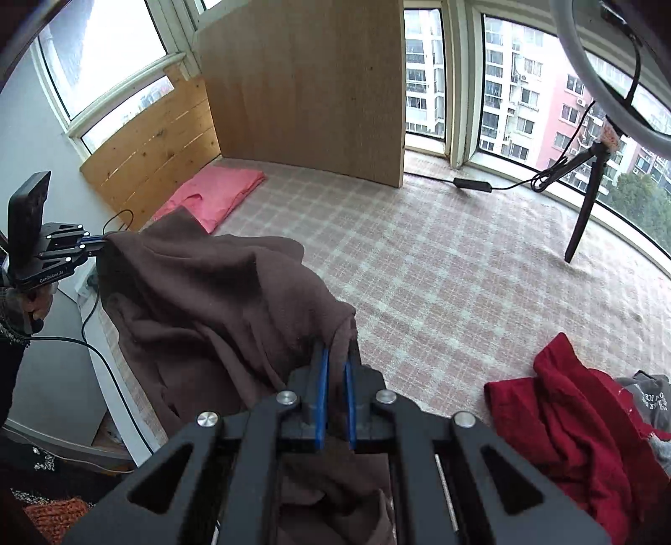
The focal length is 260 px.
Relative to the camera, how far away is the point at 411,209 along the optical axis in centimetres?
40.3

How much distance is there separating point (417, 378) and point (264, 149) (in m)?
0.59

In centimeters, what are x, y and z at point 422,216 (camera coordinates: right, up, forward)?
(13.9, 10.1, 39.0)

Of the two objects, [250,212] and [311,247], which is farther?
[250,212]

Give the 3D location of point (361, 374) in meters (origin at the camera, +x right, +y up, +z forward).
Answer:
(0.010, -0.037, 0.096)

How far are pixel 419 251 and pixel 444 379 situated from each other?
18.2cm

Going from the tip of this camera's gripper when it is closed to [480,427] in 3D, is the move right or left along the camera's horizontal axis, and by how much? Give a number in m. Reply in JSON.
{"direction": "right", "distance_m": 0.043}

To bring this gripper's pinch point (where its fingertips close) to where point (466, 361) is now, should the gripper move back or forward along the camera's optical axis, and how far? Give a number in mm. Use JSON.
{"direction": "forward", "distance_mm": 131}

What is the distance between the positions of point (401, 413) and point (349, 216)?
379 mm

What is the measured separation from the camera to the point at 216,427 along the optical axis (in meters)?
0.06

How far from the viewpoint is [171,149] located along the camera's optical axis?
1.891 ft

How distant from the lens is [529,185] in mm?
382

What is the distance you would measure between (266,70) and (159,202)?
19.07 inches

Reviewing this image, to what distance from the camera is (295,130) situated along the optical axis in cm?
47.3

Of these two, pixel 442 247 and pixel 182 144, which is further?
pixel 182 144

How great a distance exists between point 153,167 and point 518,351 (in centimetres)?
90.9

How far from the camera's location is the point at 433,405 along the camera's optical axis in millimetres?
243

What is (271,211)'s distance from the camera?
47.0cm

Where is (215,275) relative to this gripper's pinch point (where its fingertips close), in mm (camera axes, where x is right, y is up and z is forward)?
(-78, 39, 23)

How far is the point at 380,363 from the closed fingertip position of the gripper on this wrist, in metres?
0.17

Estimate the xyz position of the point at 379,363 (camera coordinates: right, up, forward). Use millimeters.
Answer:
(49, -97, 282)

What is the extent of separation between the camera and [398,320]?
1.006 ft

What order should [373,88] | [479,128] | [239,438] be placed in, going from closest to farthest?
[239,438], [373,88], [479,128]

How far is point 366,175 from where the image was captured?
1.505 ft

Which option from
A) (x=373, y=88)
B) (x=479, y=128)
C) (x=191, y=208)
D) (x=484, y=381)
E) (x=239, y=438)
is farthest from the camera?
(x=191, y=208)

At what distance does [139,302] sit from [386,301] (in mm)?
275

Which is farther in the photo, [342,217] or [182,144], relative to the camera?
[182,144]
